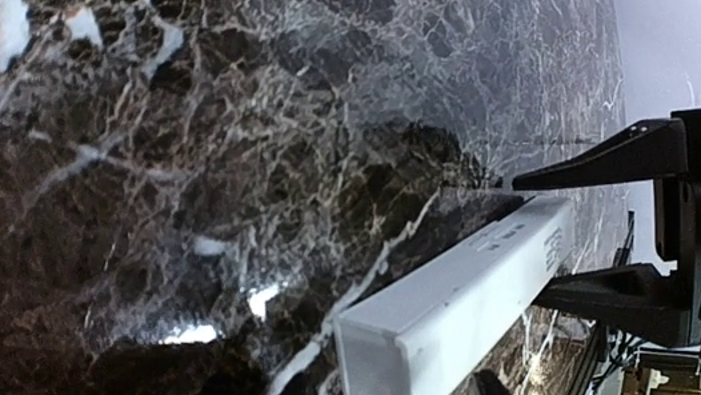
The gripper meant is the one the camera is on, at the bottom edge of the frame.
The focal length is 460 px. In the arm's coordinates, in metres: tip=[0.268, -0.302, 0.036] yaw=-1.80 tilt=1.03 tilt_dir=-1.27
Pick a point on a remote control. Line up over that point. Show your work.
Remote control: pixel (408, 339)
Where the gripper would land: (312, 364)
Error right in the image ≈ 0.007 m
Error up in the image ≈ 0.011 m
Image right, in the arm's axes = (cos(yaw), sin(yaw)) = (cos(-1.80), sin(-1.80)) = (-0.227, -0.974)
Image up, in the arm's axes = (-sin(yaw), cos(yaw)) = (0.974, -0.227)
Move = error right × image right + error up × image up = 0.007 × (-0.227, -0.974) + 0.011 × (0.974, -0.227) = (0.009, -0.009) m
New position = tip + move = (0.268, -0.302) + (0.009, -0.009) = (0.277, -0.311) m
Length of the move = √(0.009² + (-0.009)²) = 0.013 m
Lined up already (within 0.02 m)? 0.013 < 0.02, so yes
